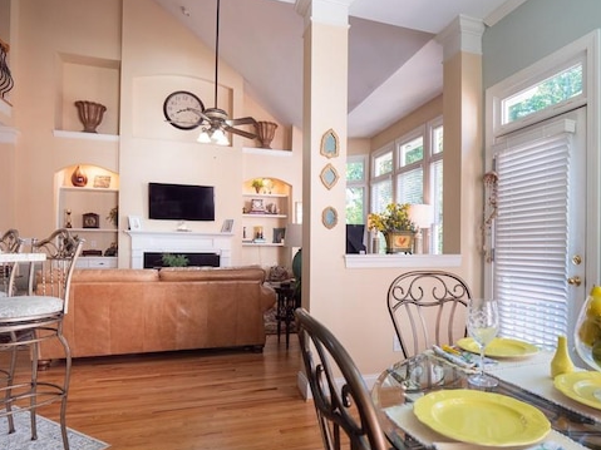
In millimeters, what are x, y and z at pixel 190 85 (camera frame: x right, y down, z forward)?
(-2084, -2649, 7893)

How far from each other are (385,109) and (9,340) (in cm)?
562

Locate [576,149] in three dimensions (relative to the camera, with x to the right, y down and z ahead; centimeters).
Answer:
(175, -48, 238)

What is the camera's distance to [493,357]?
125 centimetres

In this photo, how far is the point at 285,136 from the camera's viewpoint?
8543 millimetres

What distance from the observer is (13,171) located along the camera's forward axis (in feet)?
22.1

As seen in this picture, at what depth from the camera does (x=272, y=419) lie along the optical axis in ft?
8.06

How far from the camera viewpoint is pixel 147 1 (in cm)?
766

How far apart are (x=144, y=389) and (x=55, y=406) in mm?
552

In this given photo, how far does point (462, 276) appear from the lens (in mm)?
3158

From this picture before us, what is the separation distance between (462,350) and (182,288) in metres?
2.99

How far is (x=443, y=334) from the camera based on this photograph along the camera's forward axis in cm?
304

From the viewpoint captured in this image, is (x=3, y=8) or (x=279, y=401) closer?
(x=279, y=401)

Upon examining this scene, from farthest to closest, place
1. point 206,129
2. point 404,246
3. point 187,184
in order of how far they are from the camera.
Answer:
point 187,184 > point 206,129 > point 404,246

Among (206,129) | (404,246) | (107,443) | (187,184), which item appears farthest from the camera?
(187,184)

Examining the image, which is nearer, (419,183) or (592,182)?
(592,182)

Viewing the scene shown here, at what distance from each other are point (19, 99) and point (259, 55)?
13.1 ft

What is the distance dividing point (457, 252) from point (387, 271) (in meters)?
0.70

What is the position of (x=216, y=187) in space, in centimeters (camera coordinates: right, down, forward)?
(-156, -70, 764)

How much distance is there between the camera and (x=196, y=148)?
7.64 meters

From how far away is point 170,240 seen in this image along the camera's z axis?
726 cm

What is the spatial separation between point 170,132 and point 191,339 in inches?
193

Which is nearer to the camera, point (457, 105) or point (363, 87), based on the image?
point (457, 105)
